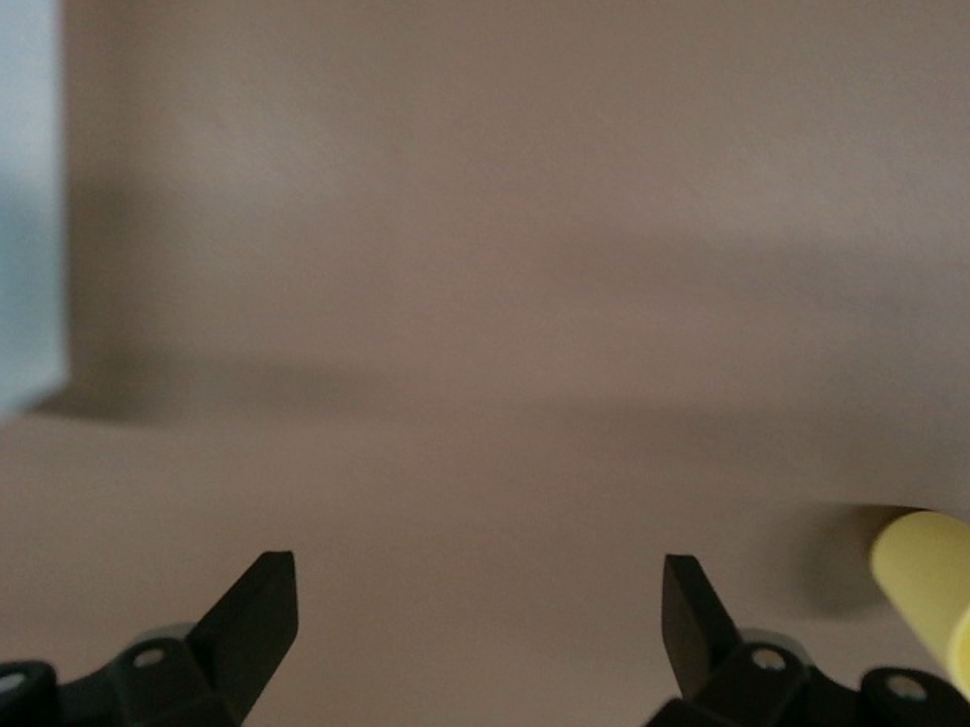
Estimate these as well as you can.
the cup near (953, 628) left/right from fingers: right: 0.215 m
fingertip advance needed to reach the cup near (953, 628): 0.121 m
